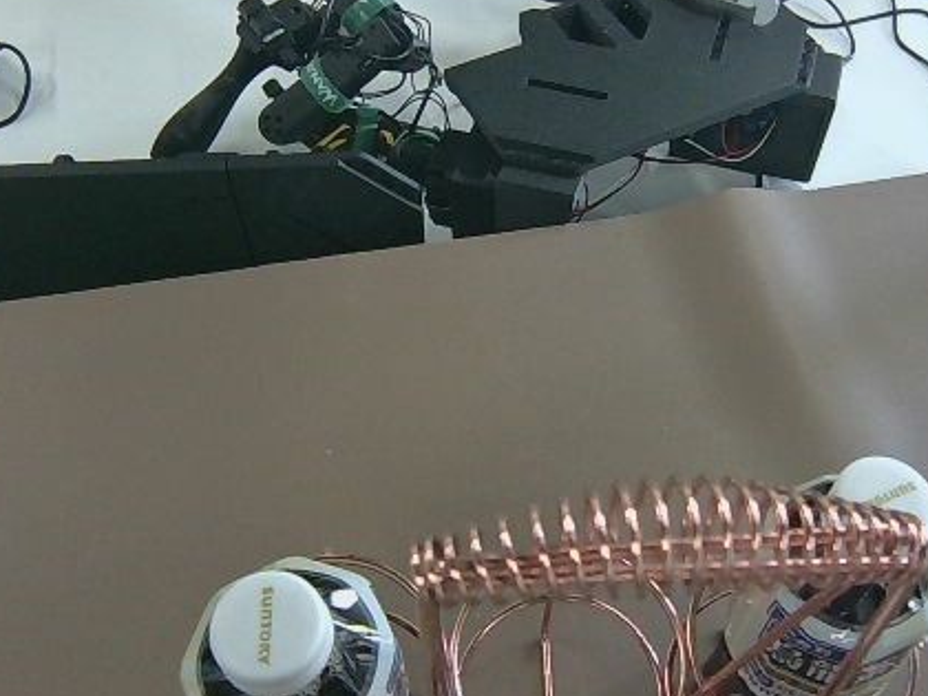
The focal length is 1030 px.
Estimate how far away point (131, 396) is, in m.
0.552
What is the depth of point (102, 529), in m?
0.512
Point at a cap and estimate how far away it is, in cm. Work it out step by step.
Pixel: (270, 624)
Opposite edges: (208, 634), (332, 634)
Apparent size = 332 − 208 = 124 px
Real size ≈ 3.8 cm
Distance from the camera = focal length × real size ÷ apparent size = 1030 × 3.8 ÷ 124 = 31.6 cm
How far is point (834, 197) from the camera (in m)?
0.713
